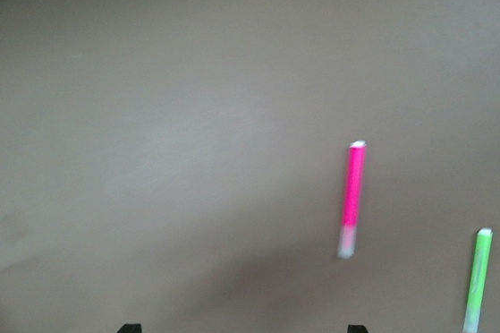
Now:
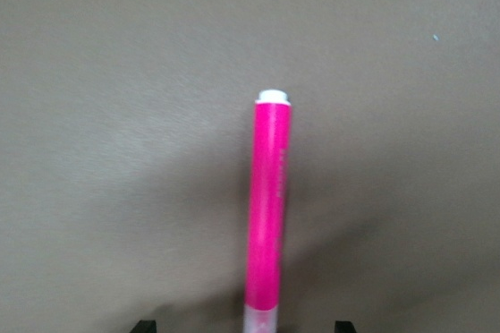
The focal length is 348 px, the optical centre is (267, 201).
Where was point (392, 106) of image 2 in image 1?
[402, 146]
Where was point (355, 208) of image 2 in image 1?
[387, 186]
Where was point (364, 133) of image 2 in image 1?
[391, 156]
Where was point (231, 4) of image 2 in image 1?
[344, 106]
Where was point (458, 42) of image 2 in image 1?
[427, 123]
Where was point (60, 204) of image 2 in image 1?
[275, 178]
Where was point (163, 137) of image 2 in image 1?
[316, 154]
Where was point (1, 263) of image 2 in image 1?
[250, 201]
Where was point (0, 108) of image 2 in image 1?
[258, 140]
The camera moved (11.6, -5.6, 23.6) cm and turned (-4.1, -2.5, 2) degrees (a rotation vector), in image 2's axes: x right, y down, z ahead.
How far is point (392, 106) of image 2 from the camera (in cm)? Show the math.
In image 1: (402, 146)
Lens distortion: small
With the camera's turn undone = (402, 146) rotated by (4.1, 2.5, -2) degrees = (419, 114)
Shift in x = 419 - 392 = 27 px
Pixels from centre = 419 - 267 = 152 px
Depth = (focal length * move right - pixels from centre * move ahead) / shift = (348 * 11.6 - 152 * 23.6) / 27 = (4036.8 - 3587.2) / 27 = 449.6 / 27 = 16.7 cm
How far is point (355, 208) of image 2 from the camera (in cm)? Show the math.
In image 1: (387, 186)
Lens distortion: small
With the camera's turn undone = (387, 186) rotated by (4.1, 2.5, -2) degrees = (404, 156)
Shift in y = 156 - 208 = -52 px
Pixels from centre = 156 - 201 = -45 px
Depth = (focal length * move down - pixels from centre * move ahead) / shift = (348 * (-5.6) - (-45) * 23.6) / (-52) = (-1948.8 - (-1062)) / (-52) = -886.8 / (-52) = 17.1 cm
